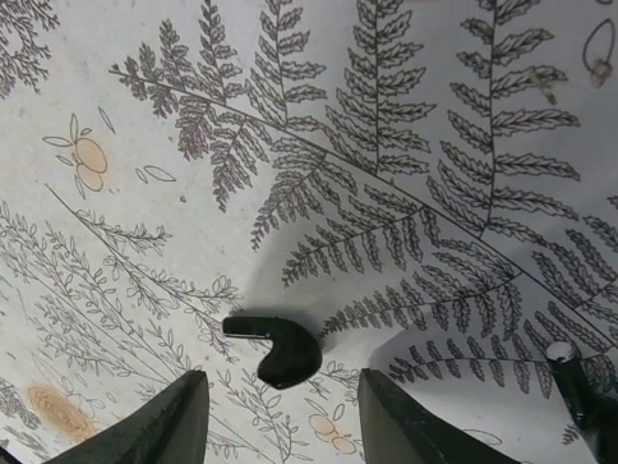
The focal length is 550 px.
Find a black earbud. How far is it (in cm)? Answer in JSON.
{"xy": [276, 348], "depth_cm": 15.2}
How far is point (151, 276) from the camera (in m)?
0.17
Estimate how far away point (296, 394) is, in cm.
17.4
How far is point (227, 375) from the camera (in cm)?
18.4
